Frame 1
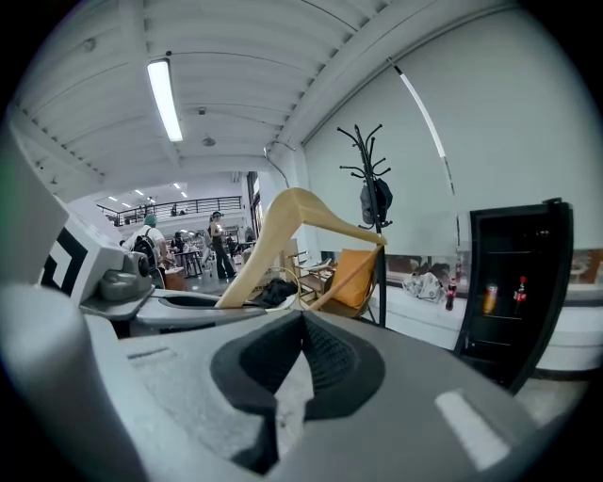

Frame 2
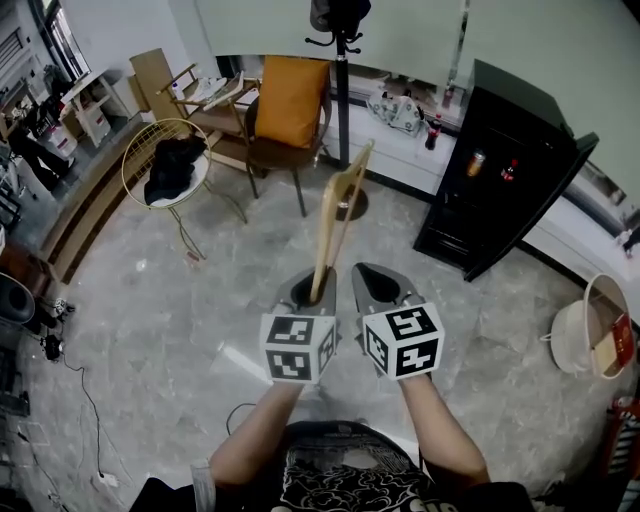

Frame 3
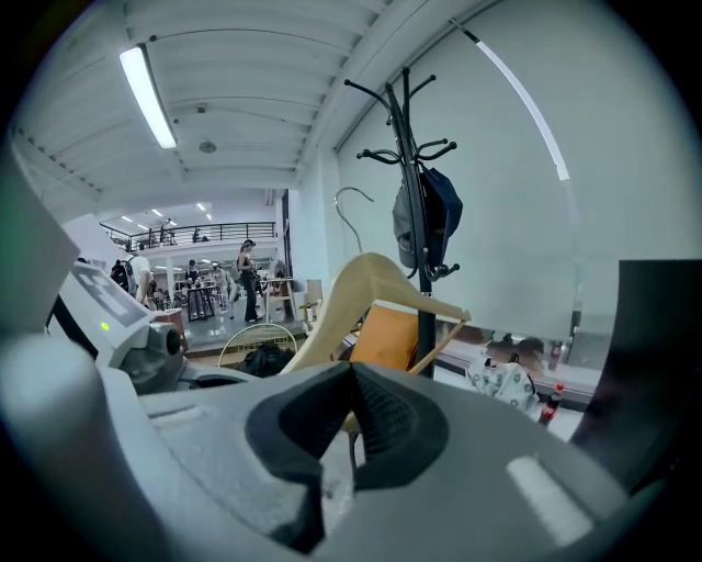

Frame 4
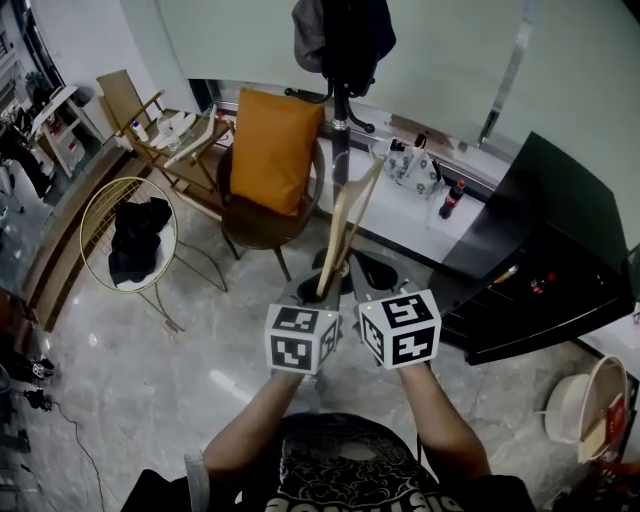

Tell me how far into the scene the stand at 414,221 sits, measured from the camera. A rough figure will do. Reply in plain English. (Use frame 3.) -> Roughly 0.4 meters.
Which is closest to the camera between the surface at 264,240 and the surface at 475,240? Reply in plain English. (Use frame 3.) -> That would be the surface at 475,240.
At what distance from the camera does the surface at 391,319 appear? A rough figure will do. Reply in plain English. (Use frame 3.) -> The camera is 0.9 meters from the surface at 391,319.
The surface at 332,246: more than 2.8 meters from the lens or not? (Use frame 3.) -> no
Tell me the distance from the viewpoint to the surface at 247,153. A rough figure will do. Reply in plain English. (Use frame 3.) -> I'd say 1.9 meters.
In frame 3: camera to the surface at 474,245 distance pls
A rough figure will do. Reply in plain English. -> It's roughly 0.7 meters from the lens.
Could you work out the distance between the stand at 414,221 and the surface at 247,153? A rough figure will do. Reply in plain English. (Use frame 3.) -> approx 2.9 meters
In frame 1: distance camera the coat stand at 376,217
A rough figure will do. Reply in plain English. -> Roughly 0.8 meters.
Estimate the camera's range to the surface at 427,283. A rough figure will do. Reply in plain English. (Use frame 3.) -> Close to 0.4 meters.
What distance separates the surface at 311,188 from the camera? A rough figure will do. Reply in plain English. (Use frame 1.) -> I'd say 2.2 meters.
